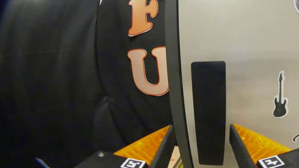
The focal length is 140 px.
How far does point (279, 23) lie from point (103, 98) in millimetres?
1041

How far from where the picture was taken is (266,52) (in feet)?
0.32

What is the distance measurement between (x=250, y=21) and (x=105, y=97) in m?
1.01

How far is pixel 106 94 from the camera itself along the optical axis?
3.281 ft

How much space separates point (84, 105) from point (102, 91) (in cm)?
17.8

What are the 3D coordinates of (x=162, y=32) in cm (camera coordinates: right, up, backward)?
(5.6, 31.3, -72.1)

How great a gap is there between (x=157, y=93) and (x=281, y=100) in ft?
2.37

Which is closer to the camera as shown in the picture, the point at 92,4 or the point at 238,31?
the point at 238,31

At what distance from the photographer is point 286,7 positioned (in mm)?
73

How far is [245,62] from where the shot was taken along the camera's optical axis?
0.372ft

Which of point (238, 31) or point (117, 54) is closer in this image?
point (238, 31)

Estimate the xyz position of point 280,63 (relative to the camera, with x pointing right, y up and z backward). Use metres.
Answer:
(0.120, 0.019, -0.092)

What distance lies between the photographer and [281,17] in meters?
0.08

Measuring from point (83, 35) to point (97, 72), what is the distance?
30.8 cm

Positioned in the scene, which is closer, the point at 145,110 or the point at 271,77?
the point at 271,77

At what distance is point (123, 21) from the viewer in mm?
841

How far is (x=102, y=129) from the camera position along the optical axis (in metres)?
0.98

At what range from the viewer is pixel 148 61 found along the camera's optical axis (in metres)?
0.80

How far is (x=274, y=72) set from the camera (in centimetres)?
9.7

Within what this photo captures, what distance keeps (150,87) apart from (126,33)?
40.3 cm

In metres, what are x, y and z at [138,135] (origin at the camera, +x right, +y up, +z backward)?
(-0.105, -0.412, -0.971)
